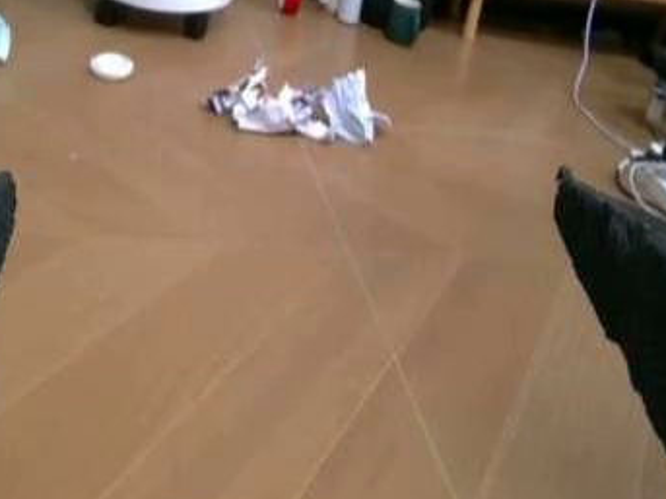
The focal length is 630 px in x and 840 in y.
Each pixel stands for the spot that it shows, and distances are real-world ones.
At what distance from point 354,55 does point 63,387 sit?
117.0cm

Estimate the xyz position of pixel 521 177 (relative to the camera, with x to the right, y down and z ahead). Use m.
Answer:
(0.369, -0.112, 1.334)

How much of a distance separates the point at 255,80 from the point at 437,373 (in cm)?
68.7

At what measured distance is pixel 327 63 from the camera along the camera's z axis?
158.9 centimetres

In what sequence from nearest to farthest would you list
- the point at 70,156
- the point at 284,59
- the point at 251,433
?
the point at 251,433, the point at 70,156, the point at 284,59

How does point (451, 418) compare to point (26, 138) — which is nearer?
point (451, 418)

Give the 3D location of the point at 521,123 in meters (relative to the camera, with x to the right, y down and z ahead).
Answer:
(0.435, -0.227, 1.562)

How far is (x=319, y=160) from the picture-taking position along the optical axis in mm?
1191

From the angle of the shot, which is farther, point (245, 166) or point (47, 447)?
point (245, 166)

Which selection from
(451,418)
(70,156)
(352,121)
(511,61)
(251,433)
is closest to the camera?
(251,433)

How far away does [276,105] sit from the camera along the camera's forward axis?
1.203 meters

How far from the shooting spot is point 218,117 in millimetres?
1224

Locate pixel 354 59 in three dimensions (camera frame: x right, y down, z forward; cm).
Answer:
(5.2, -37.4, 164.6)

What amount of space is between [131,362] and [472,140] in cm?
92.6

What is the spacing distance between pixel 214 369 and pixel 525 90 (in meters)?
1.260

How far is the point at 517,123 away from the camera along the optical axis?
1557 mm

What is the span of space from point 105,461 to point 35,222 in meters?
0.363

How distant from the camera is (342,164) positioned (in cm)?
120.5

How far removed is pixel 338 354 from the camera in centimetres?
82.4

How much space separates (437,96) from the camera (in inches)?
62.08

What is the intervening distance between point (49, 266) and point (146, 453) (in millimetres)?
280

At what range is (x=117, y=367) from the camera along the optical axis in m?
0.709

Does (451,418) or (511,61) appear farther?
(511,61)
